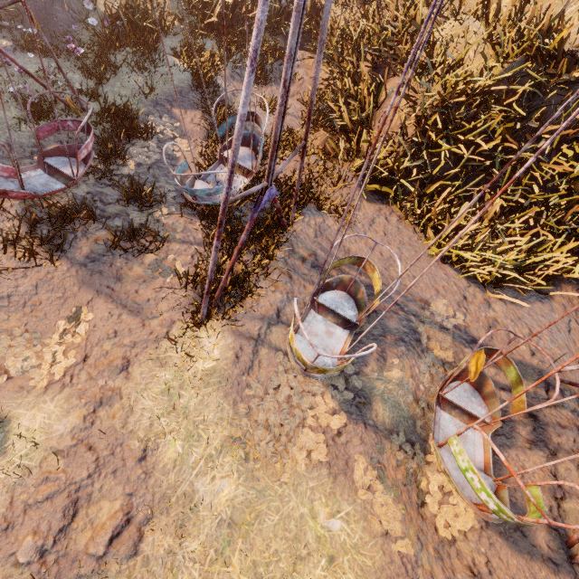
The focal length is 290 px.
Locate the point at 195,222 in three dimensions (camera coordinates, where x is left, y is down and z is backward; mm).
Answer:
(1960, -1411, -6059)

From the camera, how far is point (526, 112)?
6.72 meters

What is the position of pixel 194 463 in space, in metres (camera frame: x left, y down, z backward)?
(1.16, 2.13, -3.55)

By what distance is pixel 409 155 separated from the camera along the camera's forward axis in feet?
24.1

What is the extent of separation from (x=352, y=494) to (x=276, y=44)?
1481cm

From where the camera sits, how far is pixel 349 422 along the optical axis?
4.42m

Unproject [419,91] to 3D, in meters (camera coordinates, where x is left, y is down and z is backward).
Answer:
(-3.40, -5.18, -7.59)

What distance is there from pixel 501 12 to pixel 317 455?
44.8 feet

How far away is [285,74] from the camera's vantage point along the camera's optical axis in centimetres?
296

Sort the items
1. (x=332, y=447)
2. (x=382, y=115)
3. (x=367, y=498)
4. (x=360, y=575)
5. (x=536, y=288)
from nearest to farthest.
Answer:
(x=360, y=575), (x=367, y=498), (x=332, y=447), (x=536, y=288), (x=382, y=115)

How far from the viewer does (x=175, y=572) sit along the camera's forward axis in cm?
299

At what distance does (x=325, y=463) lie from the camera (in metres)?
4.09

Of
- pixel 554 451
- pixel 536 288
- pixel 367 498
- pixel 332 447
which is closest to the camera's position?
pixel 367 498

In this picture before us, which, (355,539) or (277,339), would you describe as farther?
(277,339)

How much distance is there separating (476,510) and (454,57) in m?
10.2

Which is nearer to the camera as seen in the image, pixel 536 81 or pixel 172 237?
pixel 172 237

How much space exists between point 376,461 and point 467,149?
7.91 metres

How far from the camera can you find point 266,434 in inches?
158

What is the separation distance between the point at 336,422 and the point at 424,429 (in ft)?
5.74

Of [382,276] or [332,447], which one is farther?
[382,276]

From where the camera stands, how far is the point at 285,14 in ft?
41.9

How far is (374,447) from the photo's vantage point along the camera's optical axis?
166 inches

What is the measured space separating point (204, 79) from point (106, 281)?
24.4 ft
